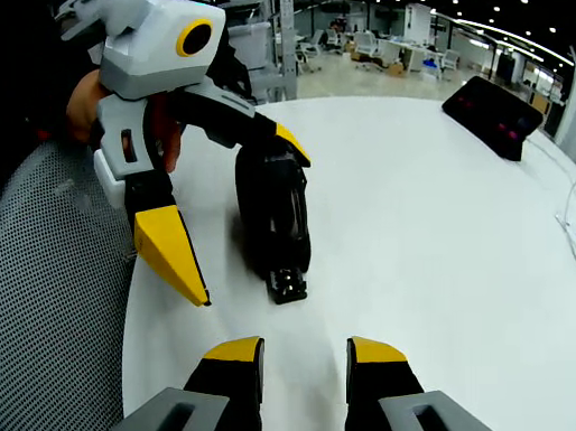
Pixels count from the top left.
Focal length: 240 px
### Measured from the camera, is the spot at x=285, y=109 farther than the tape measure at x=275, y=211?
Yes

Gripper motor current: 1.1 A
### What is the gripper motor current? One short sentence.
The gripper motor current is 1.1 A.

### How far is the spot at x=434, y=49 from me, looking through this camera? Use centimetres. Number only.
292.8

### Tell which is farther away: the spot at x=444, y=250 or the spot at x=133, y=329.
spot at x=444, y=250

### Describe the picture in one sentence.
A hand-held gripper with yellow-tipped fingers is at a dark object on a white table, with another gripper's fingers at the bottom edge and an office in the background.

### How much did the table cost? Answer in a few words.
Can't tell from the photo.

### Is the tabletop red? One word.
No

